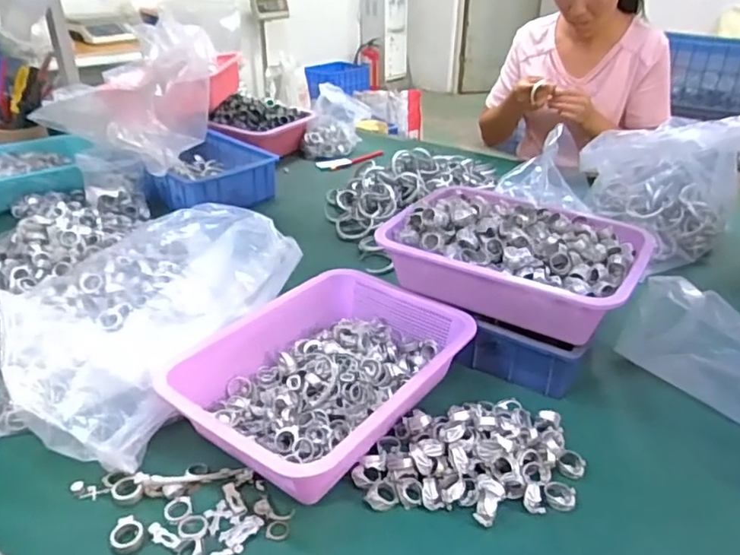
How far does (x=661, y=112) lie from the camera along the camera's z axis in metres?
1.204

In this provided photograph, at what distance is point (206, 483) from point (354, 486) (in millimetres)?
140

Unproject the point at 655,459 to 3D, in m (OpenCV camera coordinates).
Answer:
(0.292, 0.186, 0.562)

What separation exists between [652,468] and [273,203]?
33.11 inches

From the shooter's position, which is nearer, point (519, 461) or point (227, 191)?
point (519, 461)

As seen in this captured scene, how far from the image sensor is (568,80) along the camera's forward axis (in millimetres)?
1262

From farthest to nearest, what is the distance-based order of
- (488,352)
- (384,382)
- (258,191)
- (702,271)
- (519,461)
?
(258,191) → (702,271) → (488,352) → (384,382) → (519,461)

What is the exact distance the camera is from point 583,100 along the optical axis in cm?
116.5

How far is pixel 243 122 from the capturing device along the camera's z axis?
1.275 metres

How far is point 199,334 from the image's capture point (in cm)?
63.2

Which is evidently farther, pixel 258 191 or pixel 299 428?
pixel 258 191

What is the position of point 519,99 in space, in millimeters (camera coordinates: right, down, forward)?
(318, -376, 1187)

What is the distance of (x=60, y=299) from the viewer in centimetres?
65.1

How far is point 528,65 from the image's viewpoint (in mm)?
1309

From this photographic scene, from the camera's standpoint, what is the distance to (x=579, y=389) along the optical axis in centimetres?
65.6

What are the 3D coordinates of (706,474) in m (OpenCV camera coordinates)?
(0.341, 0.199, 0.554)

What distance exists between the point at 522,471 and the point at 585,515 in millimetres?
67

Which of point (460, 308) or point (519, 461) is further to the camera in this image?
point (460, 308)

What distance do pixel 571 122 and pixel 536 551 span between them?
0.934 metres

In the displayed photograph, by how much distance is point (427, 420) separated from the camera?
573 mm

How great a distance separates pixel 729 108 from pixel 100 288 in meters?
2.394

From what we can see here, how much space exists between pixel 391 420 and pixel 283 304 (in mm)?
190

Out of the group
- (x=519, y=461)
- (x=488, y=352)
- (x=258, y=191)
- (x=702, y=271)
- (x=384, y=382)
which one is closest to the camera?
(x=519, y=461)
